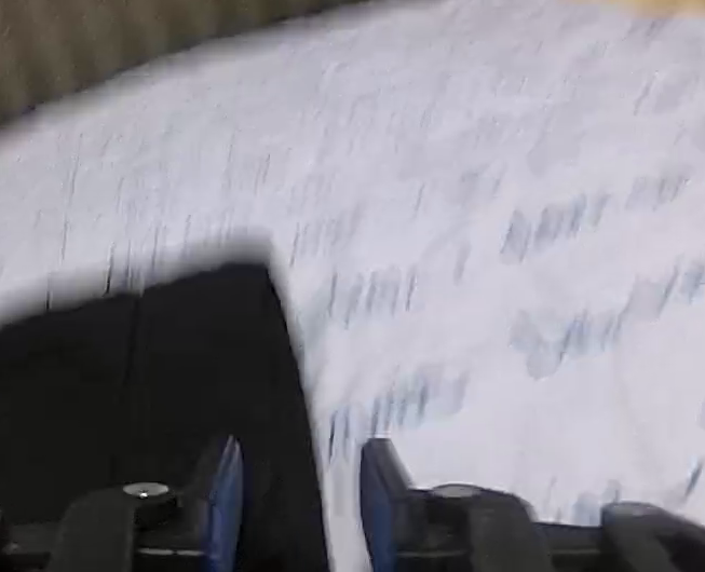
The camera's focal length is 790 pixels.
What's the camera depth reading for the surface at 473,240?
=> 31.3 cm
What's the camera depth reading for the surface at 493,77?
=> 56.0 cm
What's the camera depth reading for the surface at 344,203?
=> 38.8 cm
